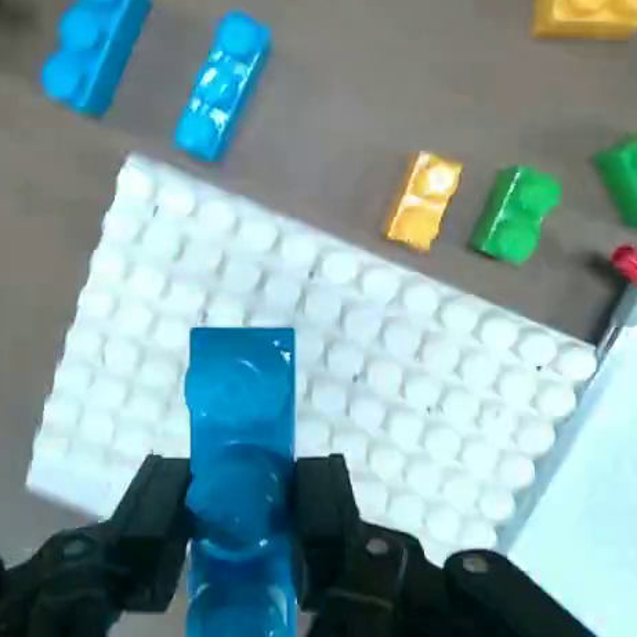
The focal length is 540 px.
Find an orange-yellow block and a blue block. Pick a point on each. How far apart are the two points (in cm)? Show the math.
Orange-yellow block: pixel (430, 187), depth ≈ 36.1 cm
Blue block: pixel (230, 71), depth ≈ 35.0 cm
Offset across the image ≈ 15.4 cm
Depth offset = 36.1 - 35.0 = 1.1 cm
Straight-line distance = √(offset across the image² + depth offset²) = √(15.4² + 1.1²) = 15.4 cm
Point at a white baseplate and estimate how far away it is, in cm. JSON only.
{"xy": [442, 394], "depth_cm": 40.4}
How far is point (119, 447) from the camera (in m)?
0.424
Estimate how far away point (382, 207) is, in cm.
41.0
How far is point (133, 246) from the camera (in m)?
0.395
